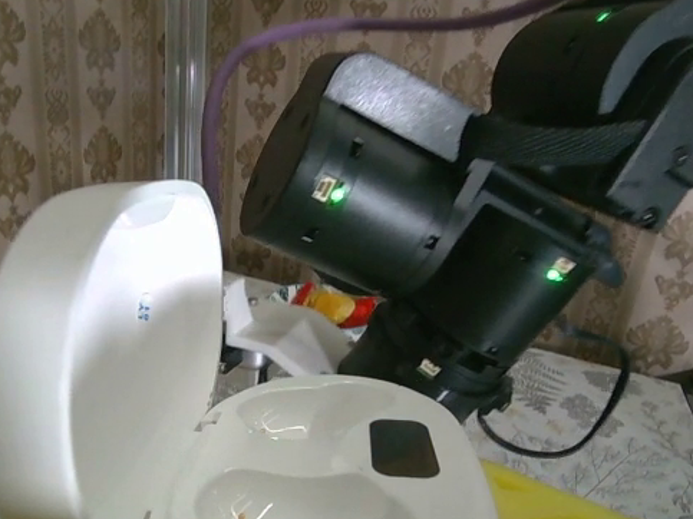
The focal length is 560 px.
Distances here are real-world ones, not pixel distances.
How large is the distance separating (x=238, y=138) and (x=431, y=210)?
26.88 inches

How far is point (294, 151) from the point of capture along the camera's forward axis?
0.169 m

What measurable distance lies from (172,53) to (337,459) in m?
0.819

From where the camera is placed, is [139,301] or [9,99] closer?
[139,301]

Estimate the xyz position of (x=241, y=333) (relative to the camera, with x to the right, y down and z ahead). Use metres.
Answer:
(-0.045, 0.032, 0.237)

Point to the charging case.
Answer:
[329,511]

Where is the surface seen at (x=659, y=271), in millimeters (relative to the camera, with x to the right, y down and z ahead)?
(368, 15, 673)

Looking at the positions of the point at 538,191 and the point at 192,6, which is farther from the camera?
the point at 192,6

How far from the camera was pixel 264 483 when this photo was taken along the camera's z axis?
6.4cm

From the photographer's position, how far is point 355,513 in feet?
0.198

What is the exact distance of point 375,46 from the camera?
721mm

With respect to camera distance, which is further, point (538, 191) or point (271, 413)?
point (538, 191)

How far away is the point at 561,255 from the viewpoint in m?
0.192

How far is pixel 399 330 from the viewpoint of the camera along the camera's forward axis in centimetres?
21.8

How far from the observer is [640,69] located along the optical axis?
0.176 meters

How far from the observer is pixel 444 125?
0.179 m

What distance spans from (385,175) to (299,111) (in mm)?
36

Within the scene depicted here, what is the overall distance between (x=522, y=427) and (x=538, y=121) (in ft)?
1.263
